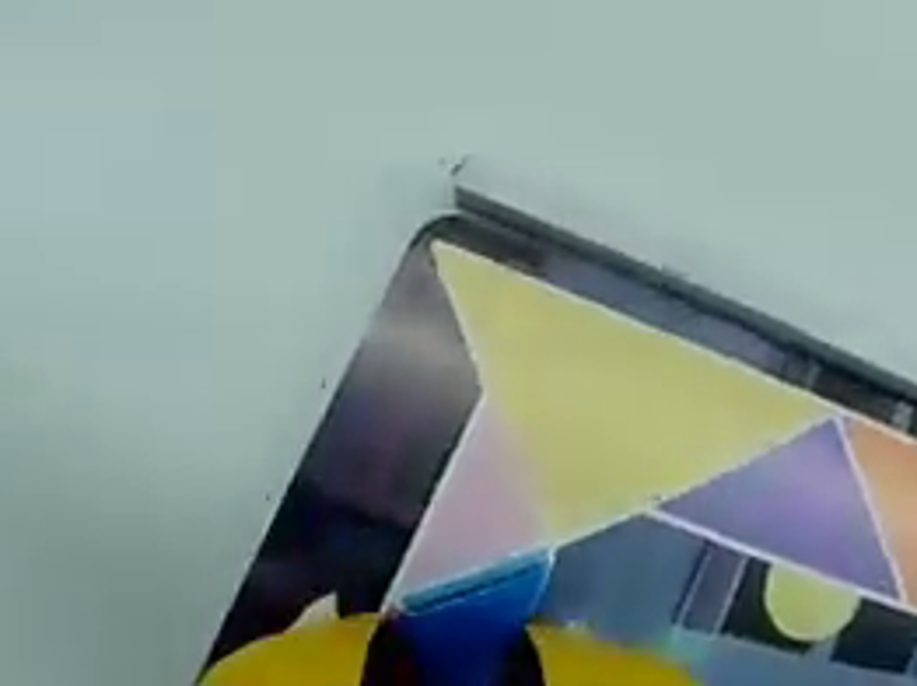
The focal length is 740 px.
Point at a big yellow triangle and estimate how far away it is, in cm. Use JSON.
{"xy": [621, 414], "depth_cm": 13.6}
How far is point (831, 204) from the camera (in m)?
0.165
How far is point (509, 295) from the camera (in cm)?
14.5
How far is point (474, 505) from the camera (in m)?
0.133
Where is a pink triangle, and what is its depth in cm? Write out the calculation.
Position in the image: (481, 519)
Edge pixels: (436, 494), (536, 544)
Size in the image = sqrt((536 - 436)^2 + (544 - 494)^2) = 112 px
Physical size ≈ 2.1 cm
Distance from the camera = focal length * physical size / size in the image = 740 * 2.1 / 112 = 13.9 cm
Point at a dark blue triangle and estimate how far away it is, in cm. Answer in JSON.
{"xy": [456, 628], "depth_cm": 12.4}
